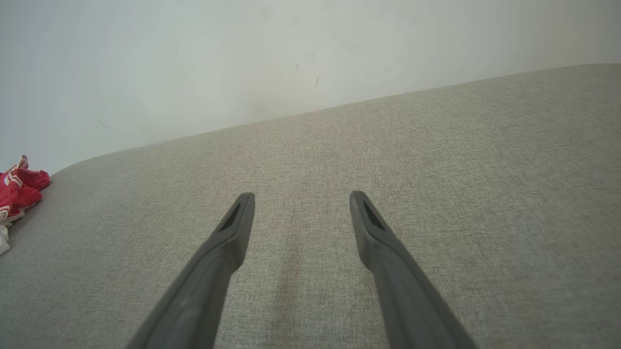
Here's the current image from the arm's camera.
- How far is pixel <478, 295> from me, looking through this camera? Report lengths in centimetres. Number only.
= 10.7
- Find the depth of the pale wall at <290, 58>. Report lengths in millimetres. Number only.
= 438
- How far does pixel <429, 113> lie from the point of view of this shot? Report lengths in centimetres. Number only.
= 24.4
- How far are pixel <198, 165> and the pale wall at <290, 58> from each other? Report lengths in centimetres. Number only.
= 28.1
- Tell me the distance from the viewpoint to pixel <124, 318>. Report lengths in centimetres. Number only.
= 14.2
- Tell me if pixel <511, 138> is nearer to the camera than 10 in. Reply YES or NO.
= YES
